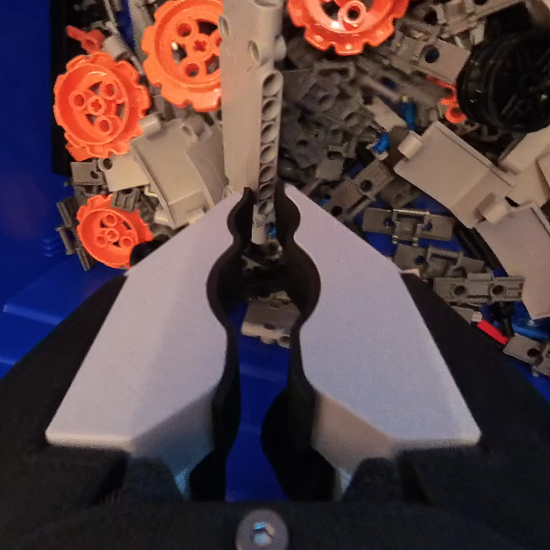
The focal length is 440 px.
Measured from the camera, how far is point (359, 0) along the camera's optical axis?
5.56 inches

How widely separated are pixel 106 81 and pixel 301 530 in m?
0.166

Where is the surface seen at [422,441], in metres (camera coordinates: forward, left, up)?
(0.066, -0.021, -0.024)

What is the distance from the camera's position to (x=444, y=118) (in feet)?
0.553

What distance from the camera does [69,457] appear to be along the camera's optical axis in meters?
0.063

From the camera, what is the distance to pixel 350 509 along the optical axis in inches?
2.16

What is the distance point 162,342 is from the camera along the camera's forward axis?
0.080m

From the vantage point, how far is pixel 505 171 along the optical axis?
16.5 cm

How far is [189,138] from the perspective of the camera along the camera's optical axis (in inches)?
6.46

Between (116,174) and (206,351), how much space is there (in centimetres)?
12.8

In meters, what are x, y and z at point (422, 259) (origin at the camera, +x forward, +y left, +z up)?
(0.196, -0.065, 0.008)

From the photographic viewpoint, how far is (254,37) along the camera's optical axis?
0.345 ft

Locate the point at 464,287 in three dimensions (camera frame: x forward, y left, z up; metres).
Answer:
(0.191, -0.082, -0.004)

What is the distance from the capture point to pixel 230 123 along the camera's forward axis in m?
0.135
